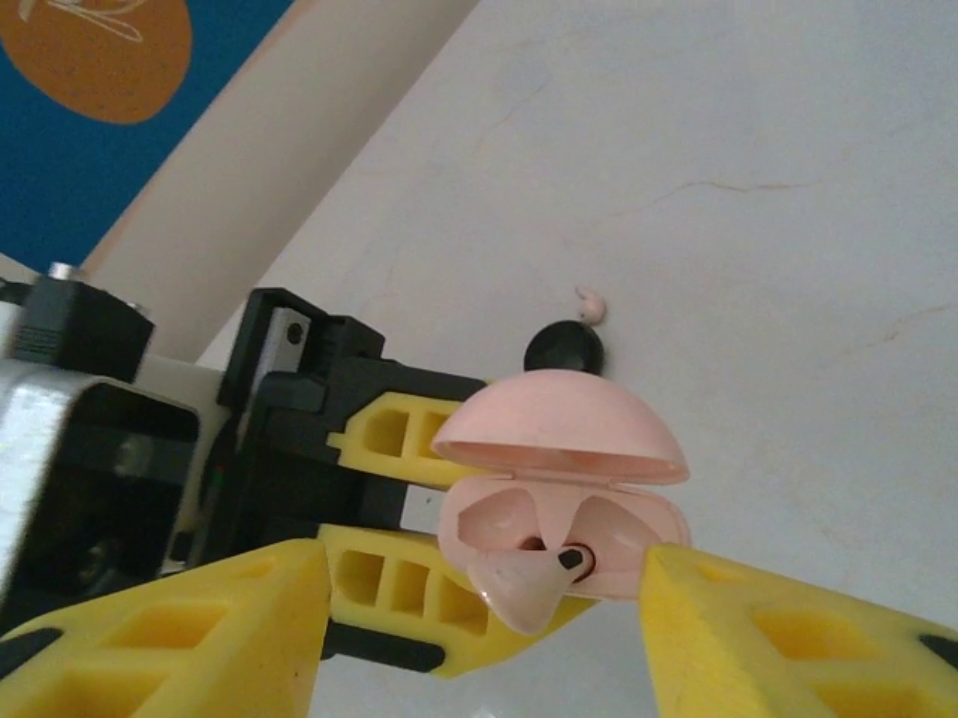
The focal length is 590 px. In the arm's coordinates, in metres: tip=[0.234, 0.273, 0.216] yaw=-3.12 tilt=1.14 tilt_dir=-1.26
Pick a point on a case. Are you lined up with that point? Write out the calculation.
Case: at (627, 524)
Spot straight below the gripper: (528, 588)
Error right in the picture ≈ 0.017 m
Error up in the picture ≈ 0.011 m
Picture right, in the arm's axes = (cos(yaw), sin(yaw)) = (cos(-3.12), sin(-3.12)) = (-1.000, -0.022)
Picture up, in the arm's axes = (-sin(yaw), cos(yaw)) = (0.022, -1.000)
Move = error right × picture right + error up × picture up = 0.017 × (-1.000, -0.022) + 0.011 × (0.022, -1.000) = (-0.017, -0.011) m
Goal = tip + move = (0.234, 0.273) + (-0.017, -0.011) = (0.217, 0.262) m
Length of the move = √((-0.017)² + (-0.011)²) = 0.02025 m
Lined up (within 0.02 m)? 0.02025 ≥ 0.02, so no
